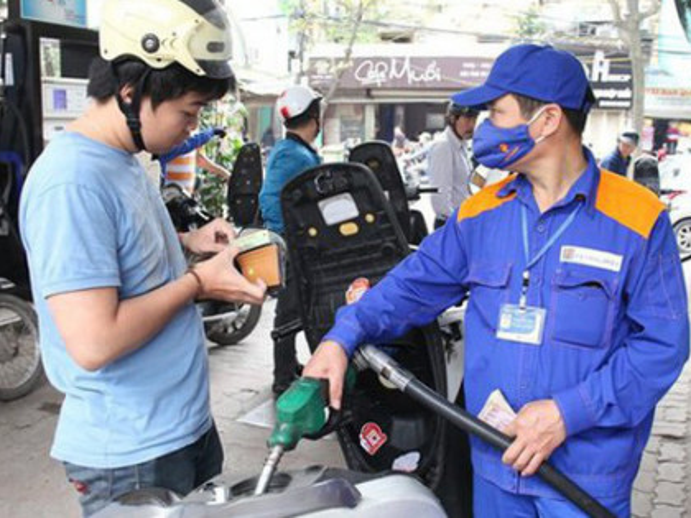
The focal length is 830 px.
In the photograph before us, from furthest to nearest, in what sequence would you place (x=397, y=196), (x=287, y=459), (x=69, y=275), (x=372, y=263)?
(x=397, y=196) > (x=287, y=459) > (x=372, y=263) > (x=69, y=275)

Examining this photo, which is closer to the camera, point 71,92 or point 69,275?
point 69,275

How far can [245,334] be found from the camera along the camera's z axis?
6313 mm

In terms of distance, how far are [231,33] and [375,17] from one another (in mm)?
27680

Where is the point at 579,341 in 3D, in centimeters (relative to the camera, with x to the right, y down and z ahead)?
(51, 18, 181)

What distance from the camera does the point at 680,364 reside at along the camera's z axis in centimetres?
177

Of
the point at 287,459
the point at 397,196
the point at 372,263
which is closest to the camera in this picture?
the point at 372,263

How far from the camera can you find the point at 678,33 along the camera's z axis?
22.2 meters

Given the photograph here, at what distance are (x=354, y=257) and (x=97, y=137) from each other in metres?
1.90

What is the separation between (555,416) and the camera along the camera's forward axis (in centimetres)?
175

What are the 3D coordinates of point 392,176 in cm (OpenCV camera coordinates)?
(30, -52, 524)

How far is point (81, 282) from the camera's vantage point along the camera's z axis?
1547 mm

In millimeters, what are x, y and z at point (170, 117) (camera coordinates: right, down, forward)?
(-362, -292, 1722)

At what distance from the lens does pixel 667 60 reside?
2580 cm

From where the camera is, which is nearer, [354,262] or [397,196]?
[354,262]

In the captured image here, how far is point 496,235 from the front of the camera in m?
1.95

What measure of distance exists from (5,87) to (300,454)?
12.7 feet

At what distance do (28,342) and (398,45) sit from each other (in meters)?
25.8

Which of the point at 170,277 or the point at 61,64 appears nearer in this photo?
the point at 170,277

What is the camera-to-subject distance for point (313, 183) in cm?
346

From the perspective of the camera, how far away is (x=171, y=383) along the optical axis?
1.80 m

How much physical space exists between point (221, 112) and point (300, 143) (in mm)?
5638

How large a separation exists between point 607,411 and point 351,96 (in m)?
29.3
